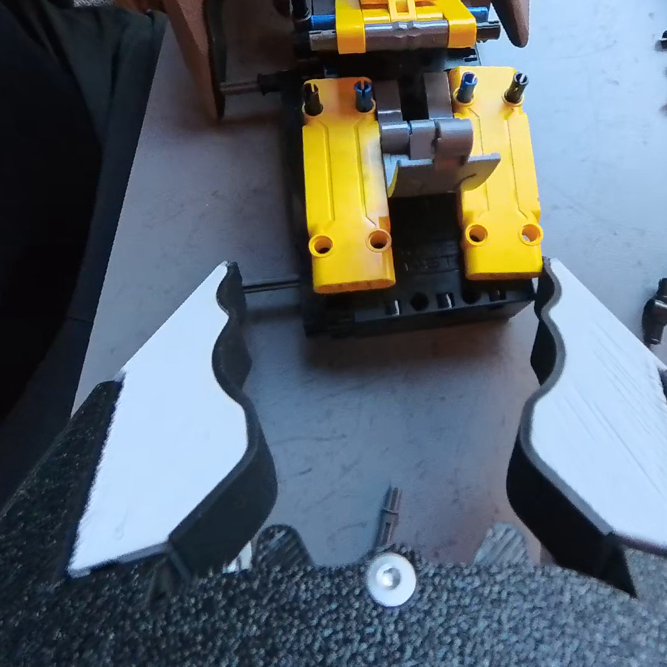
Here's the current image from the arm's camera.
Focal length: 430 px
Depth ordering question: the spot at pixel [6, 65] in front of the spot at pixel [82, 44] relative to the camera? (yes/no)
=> yes
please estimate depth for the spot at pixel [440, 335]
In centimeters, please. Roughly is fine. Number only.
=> 15
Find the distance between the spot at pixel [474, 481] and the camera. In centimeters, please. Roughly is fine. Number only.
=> 14
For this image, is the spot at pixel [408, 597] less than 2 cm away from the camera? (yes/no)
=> no
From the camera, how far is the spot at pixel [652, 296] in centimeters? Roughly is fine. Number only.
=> 14
